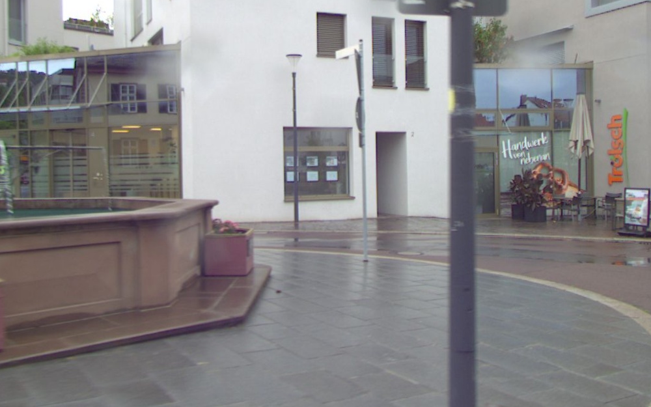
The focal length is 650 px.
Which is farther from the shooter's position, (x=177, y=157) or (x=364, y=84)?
(x=364, y=84)

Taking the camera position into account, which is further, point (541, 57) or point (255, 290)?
point (541, 57)

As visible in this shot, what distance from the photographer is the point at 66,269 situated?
18.8 ft

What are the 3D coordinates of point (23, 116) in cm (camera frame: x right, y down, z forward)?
(-1038, -285, 2129)

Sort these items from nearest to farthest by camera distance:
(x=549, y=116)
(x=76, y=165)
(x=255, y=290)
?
(x=255, y=290) < (x=76, y=165) < (x=549, y=116)

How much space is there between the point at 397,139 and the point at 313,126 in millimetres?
3573

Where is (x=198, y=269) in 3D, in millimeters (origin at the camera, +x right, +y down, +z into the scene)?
(-1608, 808, 8078)

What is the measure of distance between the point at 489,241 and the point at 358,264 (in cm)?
743

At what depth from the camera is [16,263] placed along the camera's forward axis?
5.44 metres

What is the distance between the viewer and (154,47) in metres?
20.0

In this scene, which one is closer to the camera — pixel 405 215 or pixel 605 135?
pixel 405 215

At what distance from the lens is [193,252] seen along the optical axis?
785cm

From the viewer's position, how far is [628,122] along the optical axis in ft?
76.8

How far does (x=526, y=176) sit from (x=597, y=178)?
3118mm

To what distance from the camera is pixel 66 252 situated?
5.75 m

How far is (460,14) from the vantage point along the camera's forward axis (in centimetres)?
326

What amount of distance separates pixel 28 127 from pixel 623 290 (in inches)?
743

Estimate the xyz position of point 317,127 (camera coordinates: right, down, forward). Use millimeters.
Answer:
(-291, -2374, 21074)

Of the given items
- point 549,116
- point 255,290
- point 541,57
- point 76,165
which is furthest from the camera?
point 541,57

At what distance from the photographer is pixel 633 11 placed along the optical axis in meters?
23.1

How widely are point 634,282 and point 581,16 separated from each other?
18.3 m

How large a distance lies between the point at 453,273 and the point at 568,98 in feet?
55.0

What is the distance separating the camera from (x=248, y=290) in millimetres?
19794
